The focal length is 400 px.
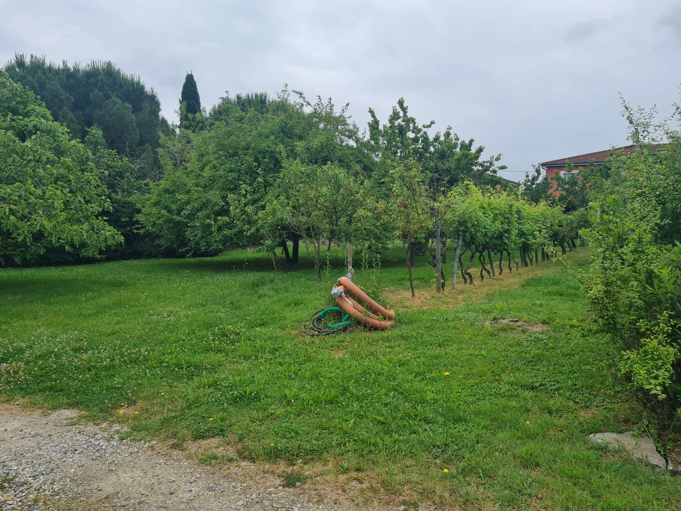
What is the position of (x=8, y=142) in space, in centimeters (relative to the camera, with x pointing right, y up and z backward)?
(-872, 297, -1059)

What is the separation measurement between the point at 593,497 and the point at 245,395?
3.78 meters

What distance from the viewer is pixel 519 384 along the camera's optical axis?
5.17 meters

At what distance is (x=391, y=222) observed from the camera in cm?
1189

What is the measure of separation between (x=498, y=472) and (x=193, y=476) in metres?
2.73

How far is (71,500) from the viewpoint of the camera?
3.40 m

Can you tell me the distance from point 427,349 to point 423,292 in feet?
16.9

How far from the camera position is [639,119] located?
396 inches

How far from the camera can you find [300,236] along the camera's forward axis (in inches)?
668

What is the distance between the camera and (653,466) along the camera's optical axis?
11.4 ft

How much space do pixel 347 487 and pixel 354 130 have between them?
18.9 metres

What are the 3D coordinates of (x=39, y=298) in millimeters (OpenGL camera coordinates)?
(-7998, -1154, -10727)

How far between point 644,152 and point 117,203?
23264mm

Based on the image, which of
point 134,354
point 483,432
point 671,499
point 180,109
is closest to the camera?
point 671,499

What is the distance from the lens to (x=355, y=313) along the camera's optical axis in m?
7.68

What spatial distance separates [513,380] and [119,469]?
15.0 feet

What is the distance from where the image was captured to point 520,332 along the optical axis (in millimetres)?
7184

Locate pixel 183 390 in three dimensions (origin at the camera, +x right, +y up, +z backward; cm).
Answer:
(-209, -179, -537)

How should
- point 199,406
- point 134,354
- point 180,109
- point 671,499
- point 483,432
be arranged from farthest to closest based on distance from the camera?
1. point 180,109
2. point 134,354
3. point 199,406
4. point 483,432
5. point 671,499

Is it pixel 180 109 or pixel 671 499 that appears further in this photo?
pixel 180 109

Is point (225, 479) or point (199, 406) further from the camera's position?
point (199, 406)

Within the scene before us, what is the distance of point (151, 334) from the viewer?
7.65m

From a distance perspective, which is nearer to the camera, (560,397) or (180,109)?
(560,397)
